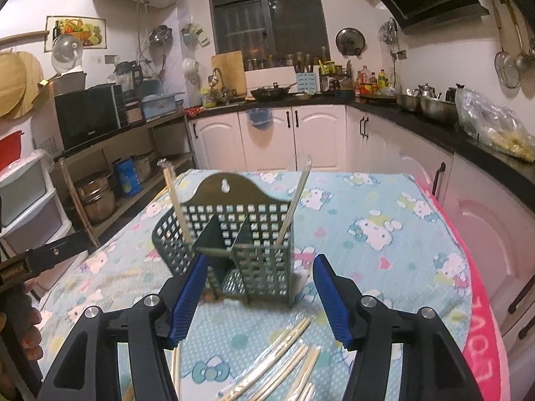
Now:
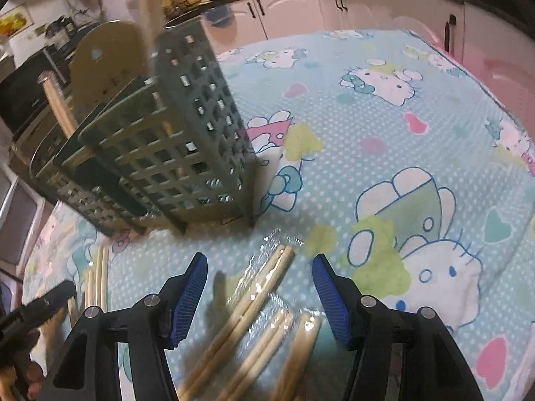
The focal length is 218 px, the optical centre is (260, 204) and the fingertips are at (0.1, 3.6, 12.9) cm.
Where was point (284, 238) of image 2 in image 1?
[307, 314]
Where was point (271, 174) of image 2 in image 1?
[302, 284]
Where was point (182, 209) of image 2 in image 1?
[255, 292]
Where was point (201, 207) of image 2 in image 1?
[267, 294]
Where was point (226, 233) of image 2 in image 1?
[276, 309]
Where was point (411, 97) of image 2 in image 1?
[388, 244]
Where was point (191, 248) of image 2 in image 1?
[255, 313]
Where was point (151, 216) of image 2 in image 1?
[232, 291]
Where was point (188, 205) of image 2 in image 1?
[260, 291]
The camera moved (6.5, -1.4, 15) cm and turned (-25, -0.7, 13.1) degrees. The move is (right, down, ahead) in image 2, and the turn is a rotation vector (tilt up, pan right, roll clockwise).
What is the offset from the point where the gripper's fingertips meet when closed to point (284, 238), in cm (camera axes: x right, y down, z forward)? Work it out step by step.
Same point in image 1: (307, 314)
Lens distortion: too large to triangulate
Estimated depth ~ 13.0 cm
Right of the camera = (x - centre x) * depth / focal length = (284 - 260) * 13.0 / 218 = 1.4 cm
Down from the camera = (y - centre y) * depth / focal length = (238 - 204) * 13.0 / 218 = 2.0 cm
Offset = (right, down, depth) - fingertips = (1.4, 2.0, 13.0) - (0.1, 3.6, 12.9) = (1.3, -1.6, 0.1) cm
Is that point where the fingertips would close? maybe
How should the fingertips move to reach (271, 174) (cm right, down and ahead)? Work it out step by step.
Same point in image 1: (302, 284)
Lens distortion: too large to triangulate
Estimated depth ~ 16.1 cm
Right of the camera = (x - centre x) * depth / focal length = (271 - 260) * 16.1 / 218 = 0.8 cm
Down from the camera = (y - centre y) * depth / focal length = (174 - 204) * 16.1 / 218 = -2.2 cm
Offset = (right, down, depth) - fingertips = (0.8, -2.2, 16.1) - (0.1, 3.6, 12.9) = (0.7, -5.8, 3.2) cm
Is that point where the fingertips would close? no
